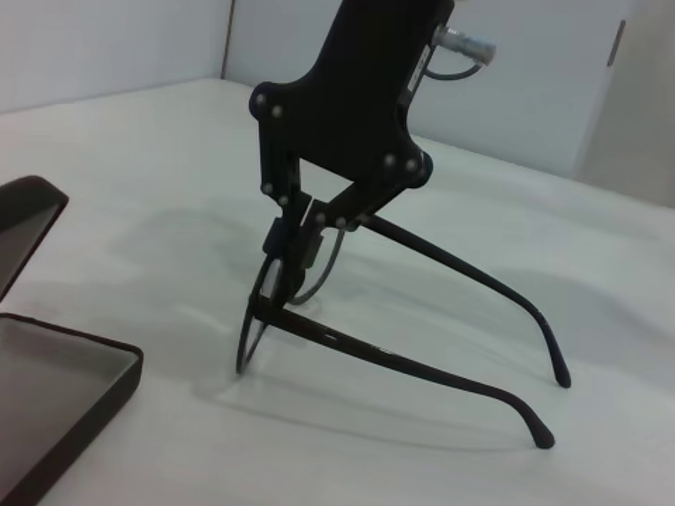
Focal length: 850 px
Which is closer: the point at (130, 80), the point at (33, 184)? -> point at (33, 184)
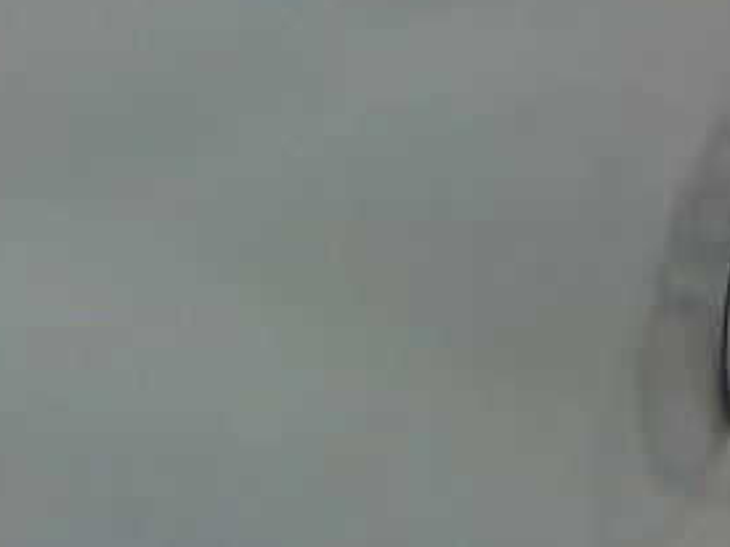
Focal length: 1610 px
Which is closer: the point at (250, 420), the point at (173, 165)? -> point at (250, 420)
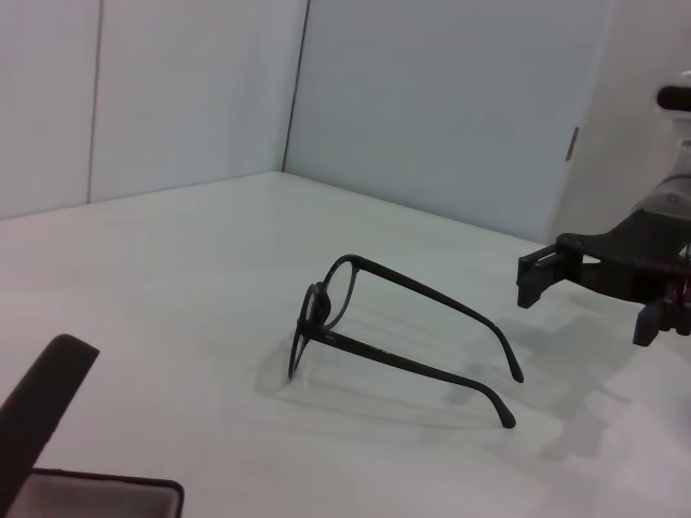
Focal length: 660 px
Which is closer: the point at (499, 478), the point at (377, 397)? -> point at (499, 478)
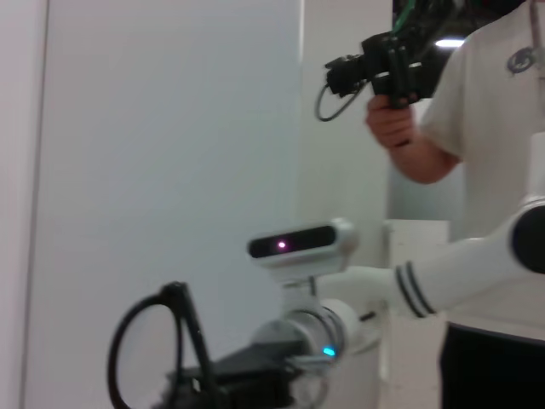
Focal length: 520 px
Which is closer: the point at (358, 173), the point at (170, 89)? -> point at (170, 89)
